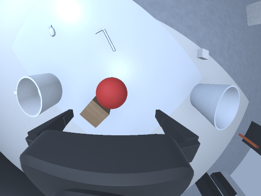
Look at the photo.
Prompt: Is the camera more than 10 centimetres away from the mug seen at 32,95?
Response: Yep

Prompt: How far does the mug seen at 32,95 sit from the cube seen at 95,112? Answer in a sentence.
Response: The real-world distance between the cube seen at 95,112 and the mug seen at 32,95 is approximately 16.2 centimetres.

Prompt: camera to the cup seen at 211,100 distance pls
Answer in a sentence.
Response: Along the camera's viewing axis, the cup seen at 211,100 is 16.1 centimetres out.

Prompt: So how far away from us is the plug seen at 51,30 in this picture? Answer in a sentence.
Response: Judging by eye, the plug seen at 51,30 is 16.3 centimetres from the camera.

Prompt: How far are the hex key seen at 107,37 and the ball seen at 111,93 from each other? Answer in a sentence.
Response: From the hex key seen at 107,37 to the ball seen at 111,93 it is 11.3 centimetres.

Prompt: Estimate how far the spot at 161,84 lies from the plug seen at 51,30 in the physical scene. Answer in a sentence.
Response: The segment joining the plug seen at 51,30 and the spot at 161,84 has a length of 26.7 centimetres.

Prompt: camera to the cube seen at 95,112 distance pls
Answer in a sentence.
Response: In this image, the depth of the cube seen at 95,112 is roughly 19.0 centimetres.

